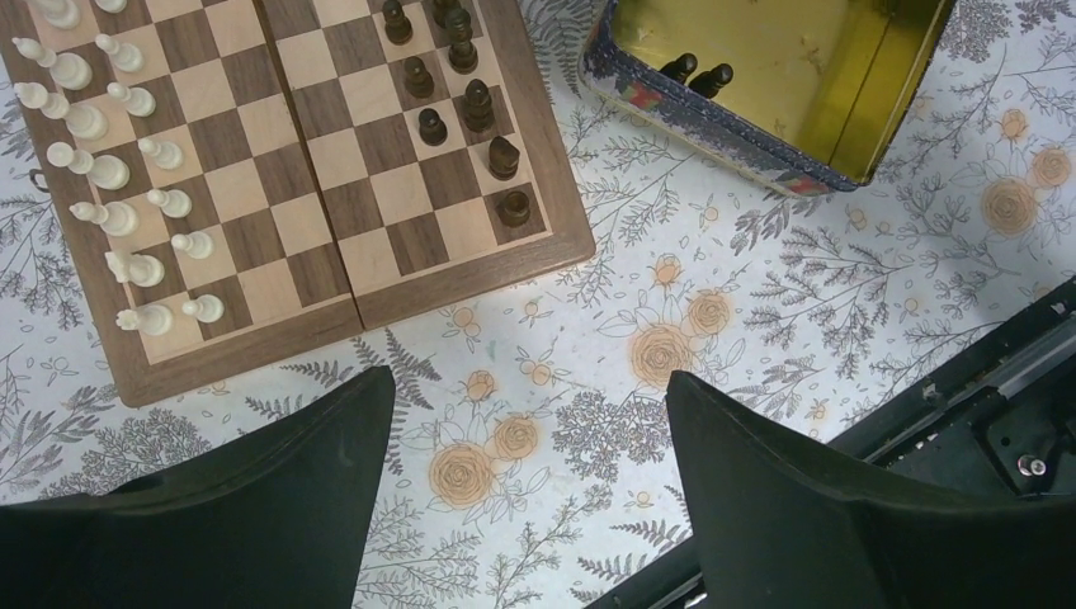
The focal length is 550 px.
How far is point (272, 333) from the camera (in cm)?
31.2
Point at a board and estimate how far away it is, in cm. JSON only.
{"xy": [345, 215], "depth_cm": 31.6}
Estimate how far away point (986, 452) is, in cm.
35.7
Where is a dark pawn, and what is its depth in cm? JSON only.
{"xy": [718, 79], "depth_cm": 32.1}
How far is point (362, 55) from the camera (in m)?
0.319
